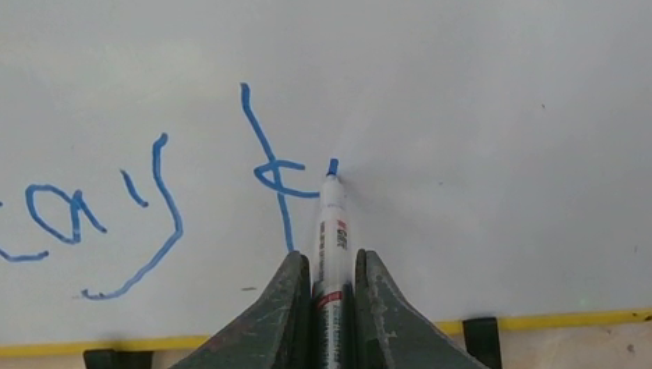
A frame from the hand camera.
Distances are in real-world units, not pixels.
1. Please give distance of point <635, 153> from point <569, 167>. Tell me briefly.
It comes to 2.2 cm.
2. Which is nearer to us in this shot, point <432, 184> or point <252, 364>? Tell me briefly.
I'd say point <252, 364>.
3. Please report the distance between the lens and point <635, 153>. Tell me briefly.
Somewhere near 19.3 cm.
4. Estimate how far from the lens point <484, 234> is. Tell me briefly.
Depth: 21.6 cm.
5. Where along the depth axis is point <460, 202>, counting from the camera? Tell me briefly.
Around 21.2 cm.
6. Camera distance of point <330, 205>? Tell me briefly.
Depth: 18.6 cm.
